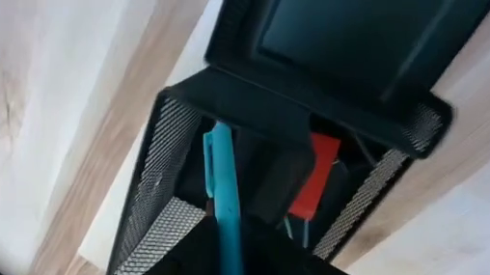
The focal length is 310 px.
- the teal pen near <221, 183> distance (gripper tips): 0.021m
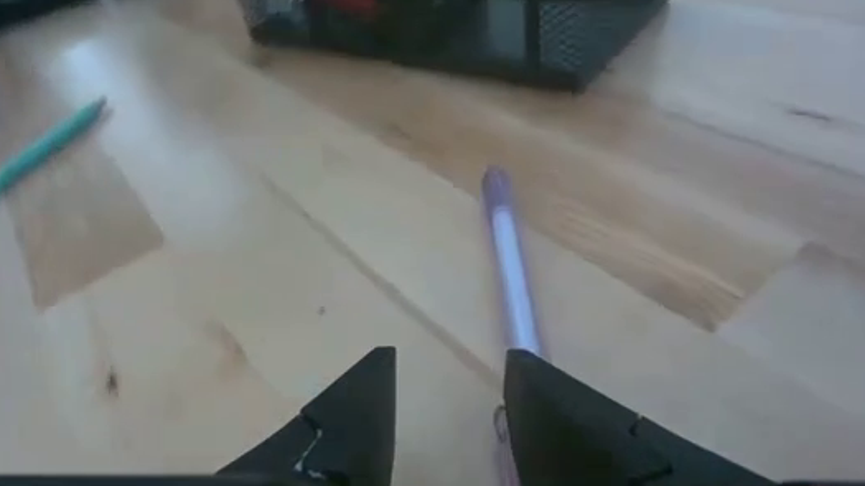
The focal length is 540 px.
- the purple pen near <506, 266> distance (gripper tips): 0.047m
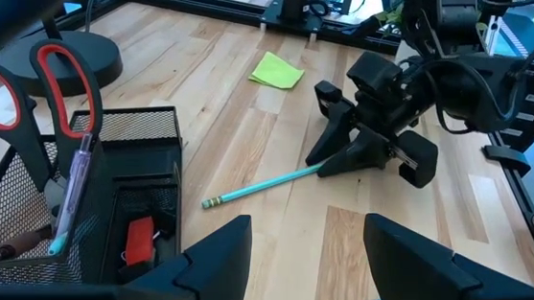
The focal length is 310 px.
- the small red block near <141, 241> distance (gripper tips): 0.204m
